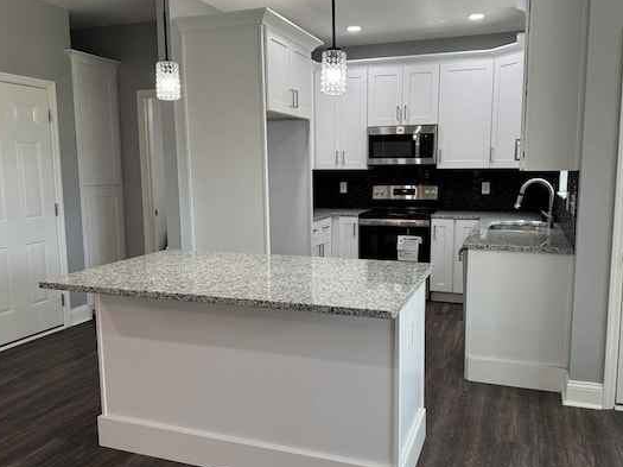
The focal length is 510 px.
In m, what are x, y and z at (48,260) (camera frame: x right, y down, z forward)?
(-2.21, 0.23, 4.39)

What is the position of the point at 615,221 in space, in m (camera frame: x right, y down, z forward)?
(1.63, -0.06, 2.69)

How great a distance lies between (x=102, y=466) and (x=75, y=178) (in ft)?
9.56

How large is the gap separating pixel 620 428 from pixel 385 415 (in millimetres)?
1455

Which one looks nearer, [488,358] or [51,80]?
[488,358]

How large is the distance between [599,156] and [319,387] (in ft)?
6.28

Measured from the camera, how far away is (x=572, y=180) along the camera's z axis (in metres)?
3.47

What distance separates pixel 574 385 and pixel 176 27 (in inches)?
144

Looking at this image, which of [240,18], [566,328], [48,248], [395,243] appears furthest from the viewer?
[395,243]

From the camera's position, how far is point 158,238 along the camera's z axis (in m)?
5.38

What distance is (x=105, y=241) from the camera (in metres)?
4.95

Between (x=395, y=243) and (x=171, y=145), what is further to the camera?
(x=395, y=243)

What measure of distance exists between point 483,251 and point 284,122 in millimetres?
2353

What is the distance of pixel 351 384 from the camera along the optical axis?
210 centimetres

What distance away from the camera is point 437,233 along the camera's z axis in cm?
504

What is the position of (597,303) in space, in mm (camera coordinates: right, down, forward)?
(1590, 389, 2789)

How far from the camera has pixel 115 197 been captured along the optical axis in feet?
16.6

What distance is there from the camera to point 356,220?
537 cm

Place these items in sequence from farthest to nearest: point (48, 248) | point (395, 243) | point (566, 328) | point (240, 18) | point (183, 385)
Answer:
point (395, 243) → point (48, 248) → point (240, 18) → point (566, 328) → point (183, 385)

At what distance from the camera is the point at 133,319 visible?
246 cm

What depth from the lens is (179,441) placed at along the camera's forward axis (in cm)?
244

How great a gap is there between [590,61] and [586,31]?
20 cm
